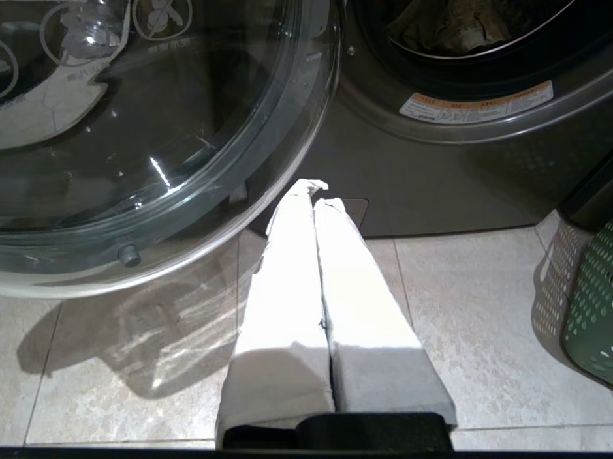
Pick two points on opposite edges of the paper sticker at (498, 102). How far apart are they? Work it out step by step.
True size ≈ 24.4 cm
Opposite edges: (399, 112), (552, 98)
Apparent size = √((552 - 399)² + (112 - 98)²) = 154 px
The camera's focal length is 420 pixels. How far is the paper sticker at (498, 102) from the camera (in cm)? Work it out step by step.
Distance = focal length · true size / apparent size = 420 · 24.4 / 154 = 66.5 cm
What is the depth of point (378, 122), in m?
0.64
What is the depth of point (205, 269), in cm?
86.1
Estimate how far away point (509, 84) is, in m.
0.65
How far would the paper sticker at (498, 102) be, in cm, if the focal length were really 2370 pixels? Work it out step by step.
Distance = focal length · true size / apparent size = 2370 · 24.4 / 154 = 375.5 cm
